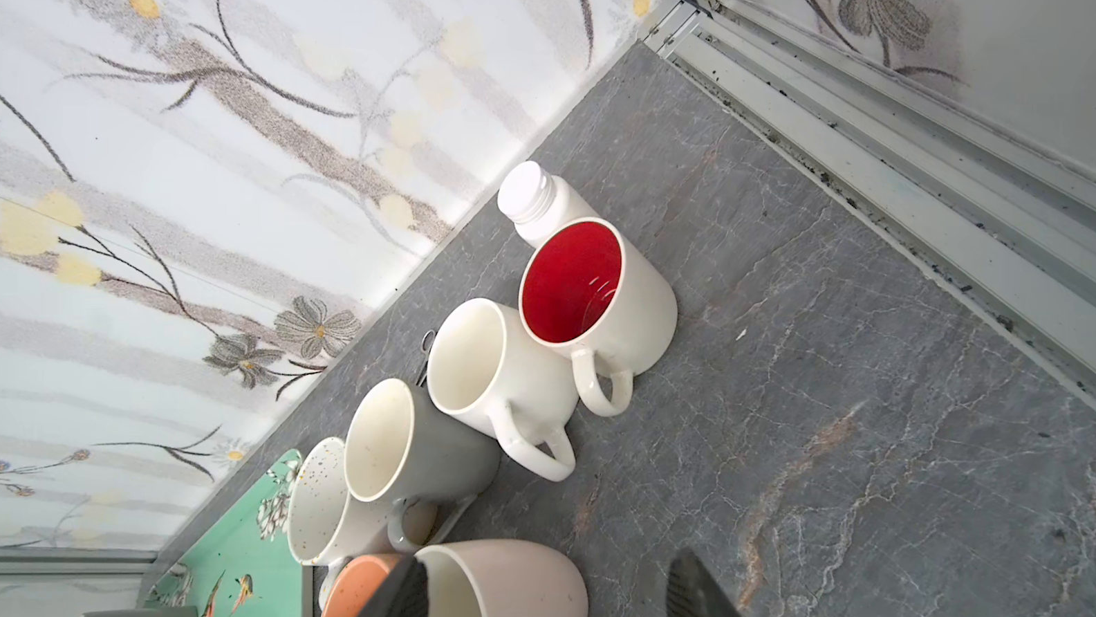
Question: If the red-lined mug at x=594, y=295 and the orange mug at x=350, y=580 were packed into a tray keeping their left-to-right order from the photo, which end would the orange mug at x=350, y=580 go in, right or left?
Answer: left

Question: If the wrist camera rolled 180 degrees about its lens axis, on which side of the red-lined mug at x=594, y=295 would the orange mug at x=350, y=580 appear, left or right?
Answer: right

